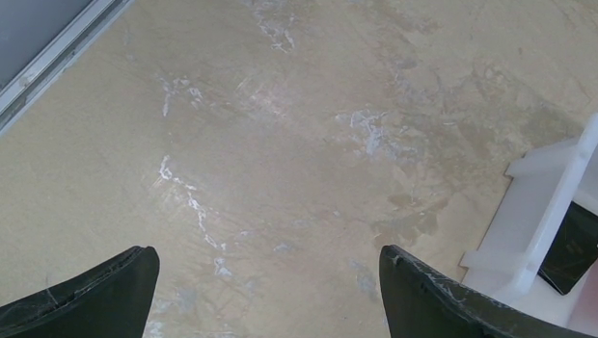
### Range to the black credit card at column 572, row 247?
a: 13.9 inches
b: 8.4 inches
c: 37.6 inches
d: 22.8 inches
a

### Figure out whether the spot at column 46, row 212 or the spot at column 227, row 5 is nearer the camera.
a: the spot at column 46, row 212
b: the spot at column 227, row 5
a

### What's the distance to the spot at column 523, row 284 from the camera position?
a: 10.4 inches
b: 6.4 inches
a

### depth from camera for the spot at column 427, row 43
a: 7.2 inches
b: 14.6 inches
b

